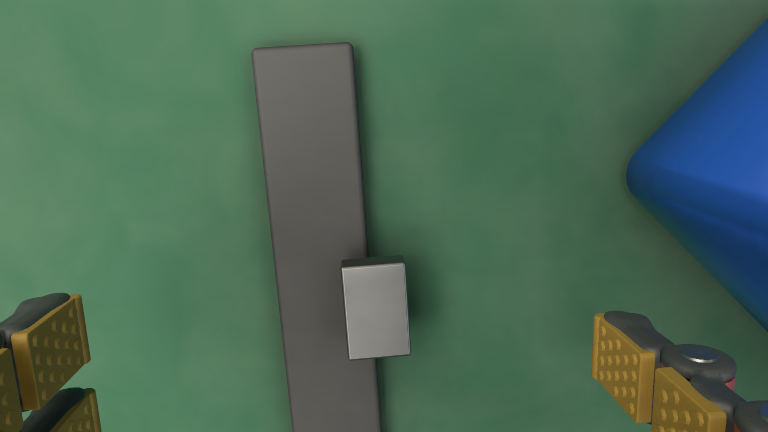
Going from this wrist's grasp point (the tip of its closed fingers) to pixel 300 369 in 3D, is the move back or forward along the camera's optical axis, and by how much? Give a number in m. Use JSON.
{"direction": "forward", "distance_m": 0.062}

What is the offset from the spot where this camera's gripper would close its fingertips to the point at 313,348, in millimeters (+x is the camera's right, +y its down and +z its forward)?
(-16, 11, 61)

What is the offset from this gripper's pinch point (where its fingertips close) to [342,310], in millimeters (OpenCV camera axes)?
(-5, -3, 58)

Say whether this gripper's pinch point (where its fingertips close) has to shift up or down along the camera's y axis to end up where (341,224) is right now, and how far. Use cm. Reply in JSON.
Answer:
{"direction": "up", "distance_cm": 3.5}

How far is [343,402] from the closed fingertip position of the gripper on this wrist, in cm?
7.4

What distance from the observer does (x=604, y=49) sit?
21.6 centimetres

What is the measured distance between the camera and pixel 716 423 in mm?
115

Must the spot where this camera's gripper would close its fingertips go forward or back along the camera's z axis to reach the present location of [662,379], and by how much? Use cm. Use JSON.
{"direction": "back", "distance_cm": 3.3}

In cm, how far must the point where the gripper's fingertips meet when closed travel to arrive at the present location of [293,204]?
6.8

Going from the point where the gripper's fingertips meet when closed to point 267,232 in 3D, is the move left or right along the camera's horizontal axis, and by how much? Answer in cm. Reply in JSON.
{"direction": "left", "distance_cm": 3.3}

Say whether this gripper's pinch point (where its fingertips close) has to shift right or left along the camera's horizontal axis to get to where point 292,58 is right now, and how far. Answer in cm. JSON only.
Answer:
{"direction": "left", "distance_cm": 2.1}

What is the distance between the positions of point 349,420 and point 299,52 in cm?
13.6

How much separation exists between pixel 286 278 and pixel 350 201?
3.6cm

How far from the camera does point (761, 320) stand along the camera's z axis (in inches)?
8.98

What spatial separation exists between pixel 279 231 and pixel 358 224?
1.10 inches

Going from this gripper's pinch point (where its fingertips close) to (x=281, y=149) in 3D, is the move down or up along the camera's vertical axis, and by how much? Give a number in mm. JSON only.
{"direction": "up", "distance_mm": 60}

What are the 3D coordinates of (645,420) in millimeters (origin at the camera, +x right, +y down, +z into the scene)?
(61, 48, 144)

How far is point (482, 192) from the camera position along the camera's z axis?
22.5cm

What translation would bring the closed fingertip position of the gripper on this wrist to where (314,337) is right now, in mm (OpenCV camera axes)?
(-16, 7, 60)

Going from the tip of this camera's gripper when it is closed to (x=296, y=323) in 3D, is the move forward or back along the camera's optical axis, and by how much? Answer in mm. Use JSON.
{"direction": "forward", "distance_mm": 58}
